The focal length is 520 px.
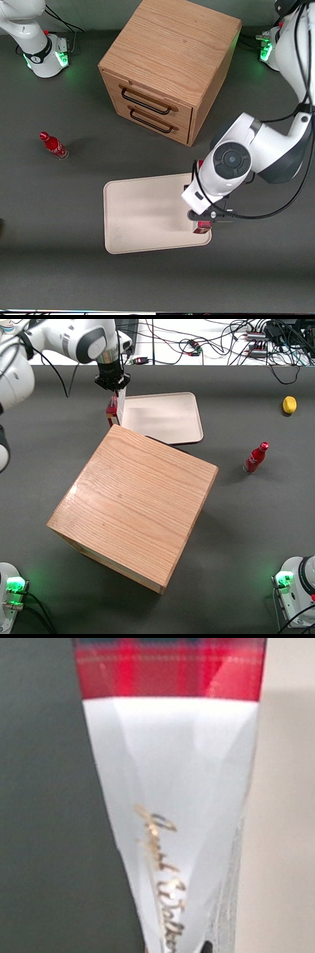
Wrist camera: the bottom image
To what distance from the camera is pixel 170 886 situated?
120 millimetres

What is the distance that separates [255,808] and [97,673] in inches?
8.96

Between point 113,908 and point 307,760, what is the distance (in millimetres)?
162

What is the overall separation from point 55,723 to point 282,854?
16.9 cm

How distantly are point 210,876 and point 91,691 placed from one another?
0.170 ft

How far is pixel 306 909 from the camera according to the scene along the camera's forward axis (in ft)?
1.12

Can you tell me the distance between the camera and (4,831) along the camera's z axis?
0.35 m

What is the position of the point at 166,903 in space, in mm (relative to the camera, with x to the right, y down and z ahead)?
(2, 25, 121)

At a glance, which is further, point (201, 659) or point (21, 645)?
point (21, 645)

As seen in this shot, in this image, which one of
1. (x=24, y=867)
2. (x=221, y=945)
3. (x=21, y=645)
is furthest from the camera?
(x=24, y=867)

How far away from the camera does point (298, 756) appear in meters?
0.33

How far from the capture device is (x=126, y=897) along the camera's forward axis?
1.147 feet

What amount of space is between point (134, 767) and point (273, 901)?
0.820 ft

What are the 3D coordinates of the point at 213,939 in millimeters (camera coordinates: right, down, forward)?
(16, 40, 144)

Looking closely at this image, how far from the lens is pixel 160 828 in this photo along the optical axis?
12.0 cm

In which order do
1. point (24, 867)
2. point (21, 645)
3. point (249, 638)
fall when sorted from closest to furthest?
1. point (249, 638)
2. point (21, 645)
3. point (24, 867)

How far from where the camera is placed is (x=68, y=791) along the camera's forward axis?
341 millimetres

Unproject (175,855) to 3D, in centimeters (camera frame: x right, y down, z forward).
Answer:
(0.5, 1.4, 12.0)

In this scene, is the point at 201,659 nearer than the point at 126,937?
Yes

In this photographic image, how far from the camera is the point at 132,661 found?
0.391 ft

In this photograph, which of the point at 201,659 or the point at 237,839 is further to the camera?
the point at 237,839

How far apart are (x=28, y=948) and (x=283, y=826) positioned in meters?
0.19

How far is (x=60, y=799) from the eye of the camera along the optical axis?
0.34 meters
